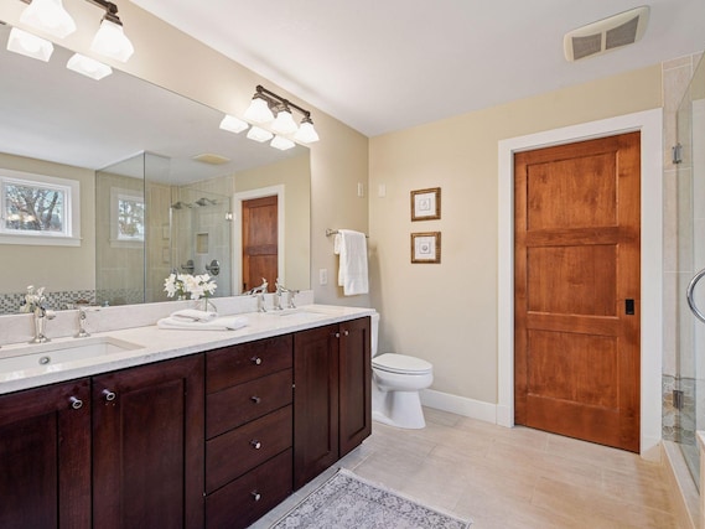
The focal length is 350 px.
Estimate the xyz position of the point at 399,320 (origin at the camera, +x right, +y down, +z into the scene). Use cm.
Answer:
(41, 48, 307)

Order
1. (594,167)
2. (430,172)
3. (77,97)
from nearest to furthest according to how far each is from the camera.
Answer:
(77,97) → (594,167) → (430,172)

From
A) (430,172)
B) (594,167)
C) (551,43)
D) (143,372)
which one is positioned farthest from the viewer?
(430,172)

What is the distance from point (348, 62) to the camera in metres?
2.08

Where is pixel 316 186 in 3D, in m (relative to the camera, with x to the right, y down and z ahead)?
(-0.26, -0.58, 2.62)

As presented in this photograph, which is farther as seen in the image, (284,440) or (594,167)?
(594,167)

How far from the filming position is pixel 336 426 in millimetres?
1968

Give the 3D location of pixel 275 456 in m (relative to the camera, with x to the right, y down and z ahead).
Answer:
(-0.34, 0.86, 1.60)

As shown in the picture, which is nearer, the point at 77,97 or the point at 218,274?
the point at 77,97

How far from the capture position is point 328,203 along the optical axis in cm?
274

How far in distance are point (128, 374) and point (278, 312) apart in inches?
41.8

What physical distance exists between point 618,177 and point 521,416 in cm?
173

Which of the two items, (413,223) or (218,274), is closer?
(218,274)

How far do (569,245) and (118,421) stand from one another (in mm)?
2591

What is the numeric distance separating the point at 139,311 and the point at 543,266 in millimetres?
2468

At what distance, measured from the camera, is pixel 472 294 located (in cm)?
269

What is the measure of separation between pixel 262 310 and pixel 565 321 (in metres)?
2.01

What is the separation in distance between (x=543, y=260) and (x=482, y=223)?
0.49 m

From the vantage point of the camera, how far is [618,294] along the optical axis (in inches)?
86.8

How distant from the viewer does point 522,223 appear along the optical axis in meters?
2.53

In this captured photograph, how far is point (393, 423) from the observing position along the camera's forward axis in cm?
256

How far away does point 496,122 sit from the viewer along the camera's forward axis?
258 cm

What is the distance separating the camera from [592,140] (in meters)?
2.28
